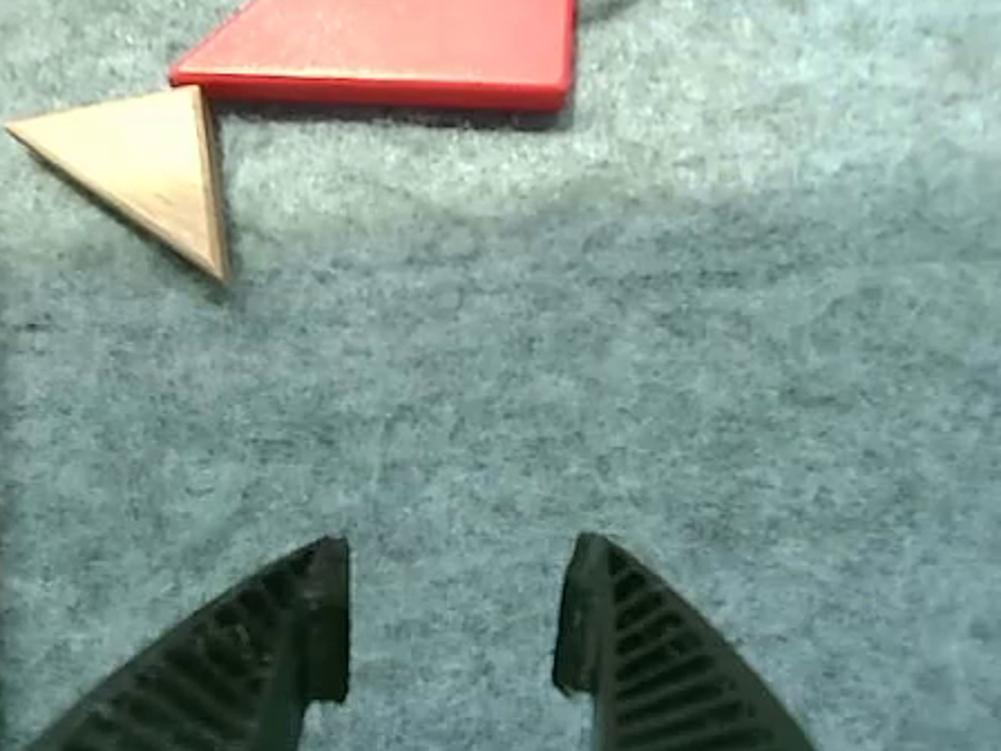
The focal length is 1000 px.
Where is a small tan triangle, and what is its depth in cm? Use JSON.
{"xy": [137, 153], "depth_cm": 16.8}
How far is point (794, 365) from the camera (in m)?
0.167
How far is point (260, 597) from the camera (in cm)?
11.1
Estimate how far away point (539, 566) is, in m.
0.164
